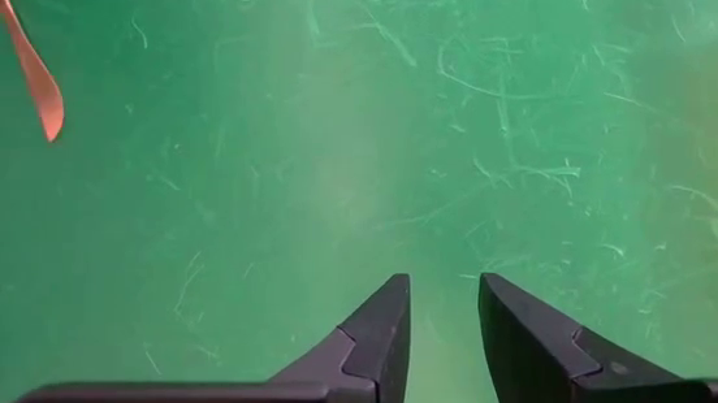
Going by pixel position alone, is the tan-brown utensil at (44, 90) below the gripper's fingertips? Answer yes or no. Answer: No.
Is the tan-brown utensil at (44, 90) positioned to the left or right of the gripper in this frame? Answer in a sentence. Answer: Aligning the TCP with the tan-brown utensil at (44, 90) requires a shift to the left.
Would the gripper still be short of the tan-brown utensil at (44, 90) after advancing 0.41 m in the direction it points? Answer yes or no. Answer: No.
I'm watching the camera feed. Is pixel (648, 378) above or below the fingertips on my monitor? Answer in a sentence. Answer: Pixel (648, 378) appears below the fingertips in the 2D image.
